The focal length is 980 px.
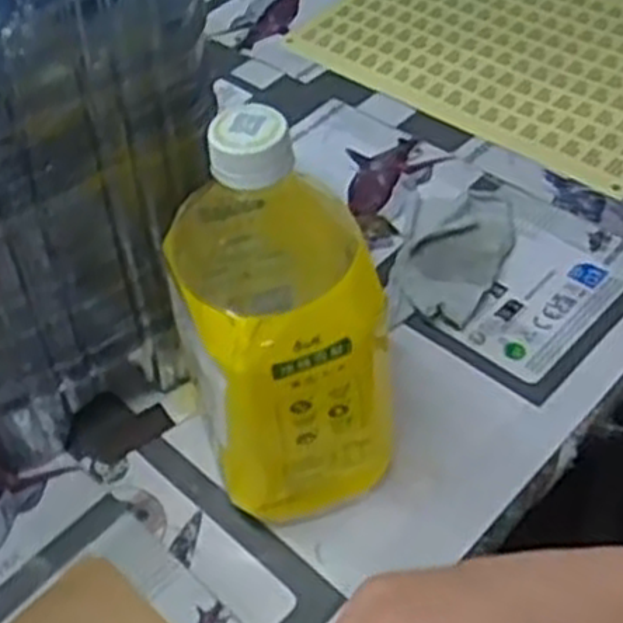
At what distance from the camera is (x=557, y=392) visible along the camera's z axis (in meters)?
0.527

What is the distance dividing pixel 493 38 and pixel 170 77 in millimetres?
417

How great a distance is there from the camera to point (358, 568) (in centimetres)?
46.5

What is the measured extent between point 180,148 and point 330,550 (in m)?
0.196

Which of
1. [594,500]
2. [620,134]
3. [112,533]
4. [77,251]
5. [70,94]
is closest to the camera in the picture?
[70,94]

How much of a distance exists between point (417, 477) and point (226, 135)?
21.4 cm

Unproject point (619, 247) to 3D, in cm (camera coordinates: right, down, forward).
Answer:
(17.9, -3.9, 59.5)

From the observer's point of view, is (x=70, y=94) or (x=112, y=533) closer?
(x=70, y=94)

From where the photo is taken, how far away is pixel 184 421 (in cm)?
51.3

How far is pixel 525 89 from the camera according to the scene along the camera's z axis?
0.700 meters

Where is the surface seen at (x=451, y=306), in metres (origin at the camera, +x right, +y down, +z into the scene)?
(0.076, -0.004, 0.558)

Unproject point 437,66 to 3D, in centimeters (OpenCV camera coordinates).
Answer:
(9.2, -18.0, 71.9)

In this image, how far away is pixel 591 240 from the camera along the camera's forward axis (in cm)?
60.1

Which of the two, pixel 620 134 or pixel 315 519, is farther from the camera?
pixel 620 134

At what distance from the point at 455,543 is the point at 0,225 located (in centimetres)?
25.1

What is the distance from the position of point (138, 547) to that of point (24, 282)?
0.140 metres

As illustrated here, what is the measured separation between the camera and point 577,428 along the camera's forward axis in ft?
1.677

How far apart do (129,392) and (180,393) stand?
0.030 metres

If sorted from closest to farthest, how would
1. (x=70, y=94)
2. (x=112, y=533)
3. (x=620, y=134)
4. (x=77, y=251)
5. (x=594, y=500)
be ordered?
1. (x=70, y=94)
2. (x=77, y=251)
3. (x=112, y=533)
4. (x=620, y=134)
5. (x=594, y=500)

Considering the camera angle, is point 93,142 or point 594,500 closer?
point 93,142

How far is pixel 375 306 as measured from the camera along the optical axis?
15.43 inches

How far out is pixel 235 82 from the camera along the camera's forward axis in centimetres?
71.2

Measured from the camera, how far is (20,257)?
402 mm
